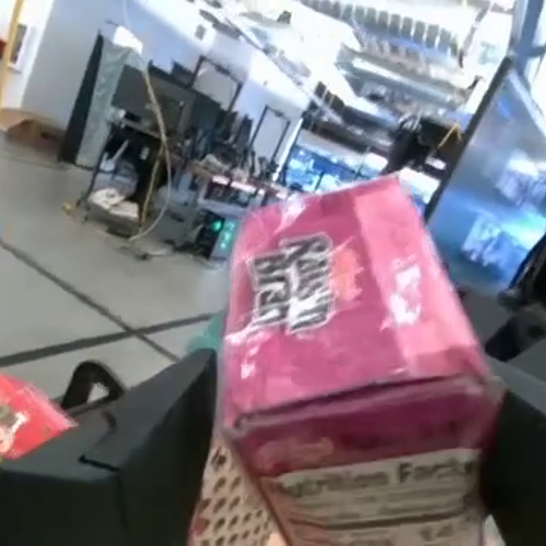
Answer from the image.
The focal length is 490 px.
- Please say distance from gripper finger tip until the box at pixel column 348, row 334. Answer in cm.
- 2.7 cm.
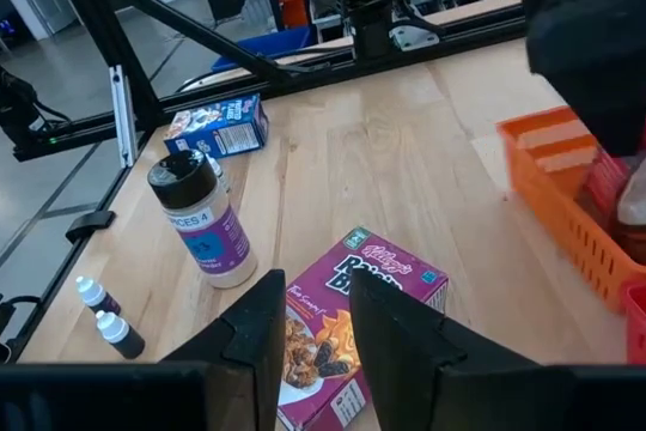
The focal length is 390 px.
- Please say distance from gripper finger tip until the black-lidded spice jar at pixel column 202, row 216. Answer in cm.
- 17.7 cm.
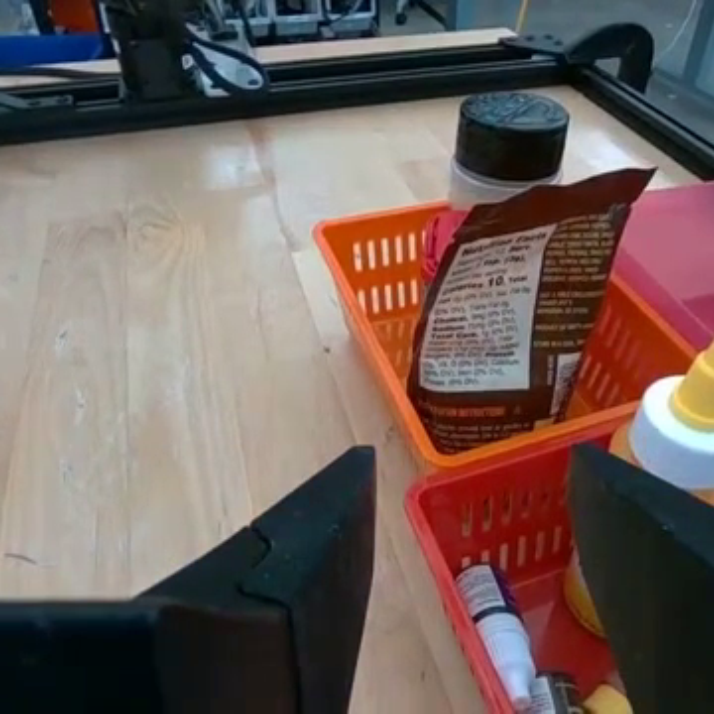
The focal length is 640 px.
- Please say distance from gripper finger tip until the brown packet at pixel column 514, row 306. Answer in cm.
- 11.3 cm.
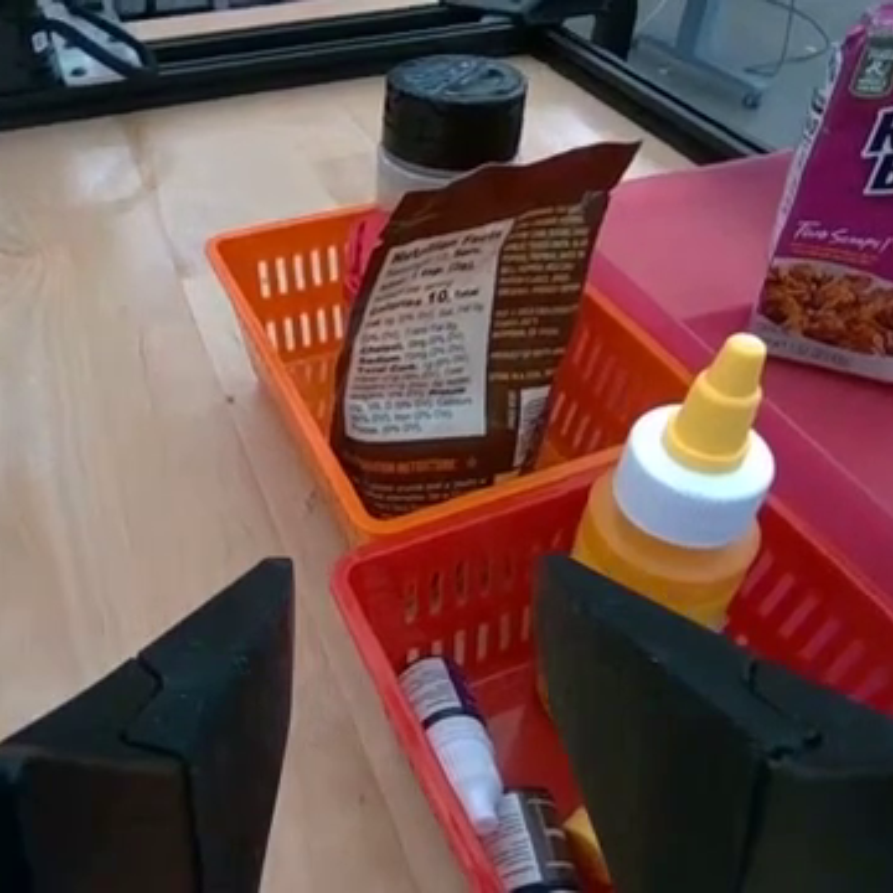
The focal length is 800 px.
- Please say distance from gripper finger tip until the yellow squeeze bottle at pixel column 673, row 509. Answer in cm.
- 6.7 cm.
